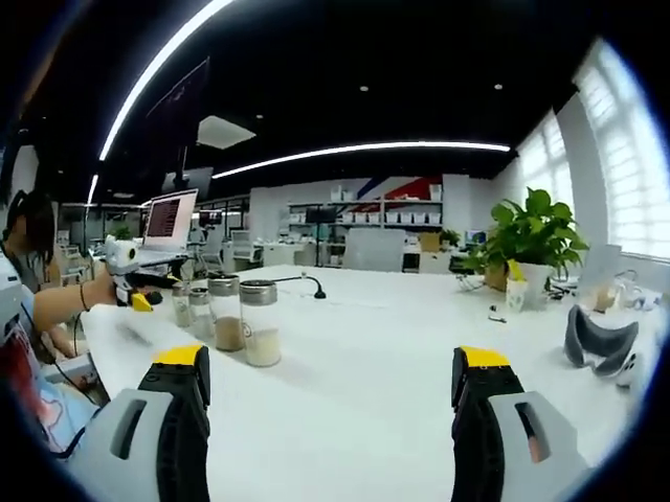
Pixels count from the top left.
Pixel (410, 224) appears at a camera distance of four hundred ninety centimetres.
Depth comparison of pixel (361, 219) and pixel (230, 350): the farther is pixel (361, 219).
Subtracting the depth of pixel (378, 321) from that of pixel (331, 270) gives seventy-four centimetres.
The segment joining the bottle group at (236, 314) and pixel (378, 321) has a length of thirty centimetres.
